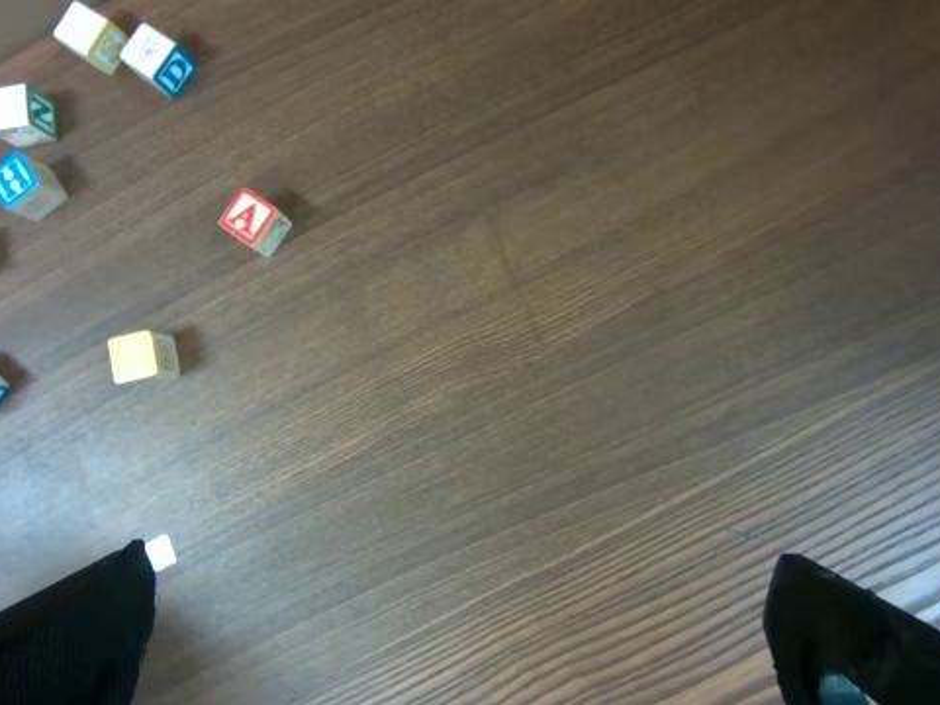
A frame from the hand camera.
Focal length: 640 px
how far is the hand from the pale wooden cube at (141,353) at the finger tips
around 37.9 centimeters
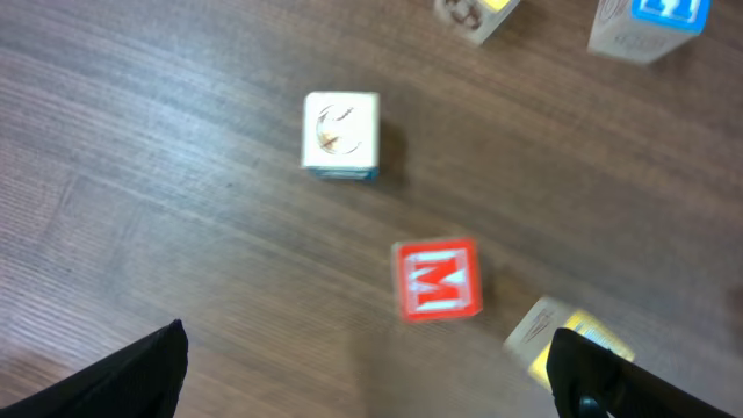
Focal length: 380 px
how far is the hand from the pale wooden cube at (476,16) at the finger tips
around 14.7 centimeters
